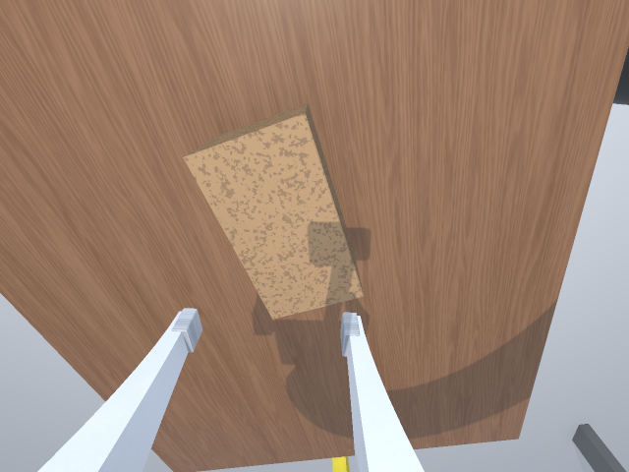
viewer distance to the surface at x=591, y=7: 7.3in
viewer distance to the box at x=280, y=211: 7.2in
viewer distance to the surface at x=30, y=137: 8.9in
viewer distance to the surface at x=90, y=161: 9.3in
viewer distance to the surface at x=229, y=356: 14.0in
viewer distance to the surface at x=311, y=365: 14.3in
farther from lens, the surface at x=329, y=38 or the surface at x=458, y=423: the surface at x=458, y=423
